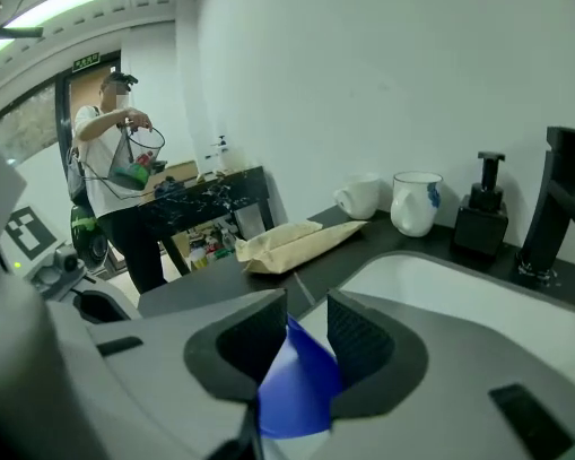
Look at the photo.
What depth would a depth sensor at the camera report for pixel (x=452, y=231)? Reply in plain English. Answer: It's 208 mm away.
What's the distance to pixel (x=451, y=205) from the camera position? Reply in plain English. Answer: Around 202 mm.
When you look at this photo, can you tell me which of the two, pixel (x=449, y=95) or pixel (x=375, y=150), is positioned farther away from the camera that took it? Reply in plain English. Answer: I'd go with pixel (x=375, y=150).
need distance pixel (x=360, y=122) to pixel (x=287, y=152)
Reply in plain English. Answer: They're about 283 mm apart.
